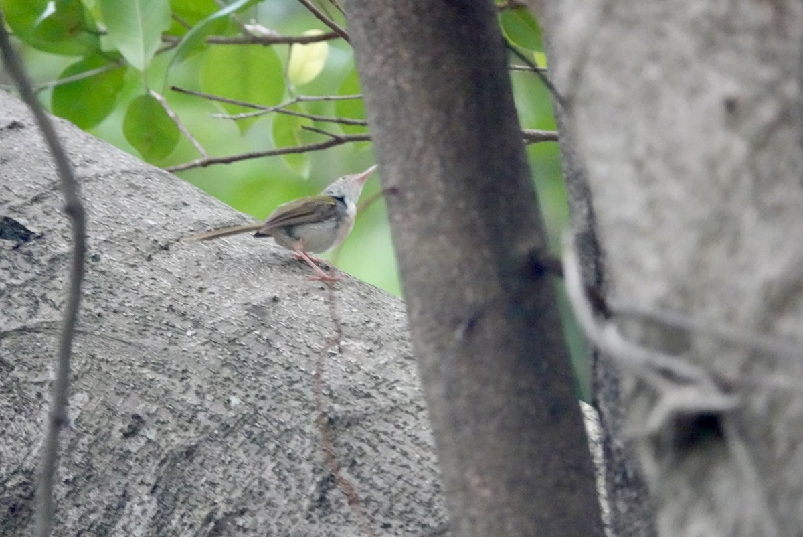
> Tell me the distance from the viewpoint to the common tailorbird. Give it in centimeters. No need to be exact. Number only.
96
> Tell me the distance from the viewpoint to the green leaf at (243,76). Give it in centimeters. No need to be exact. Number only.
81
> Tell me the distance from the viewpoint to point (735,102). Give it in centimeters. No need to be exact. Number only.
42
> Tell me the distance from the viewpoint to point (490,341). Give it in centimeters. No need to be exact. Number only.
50
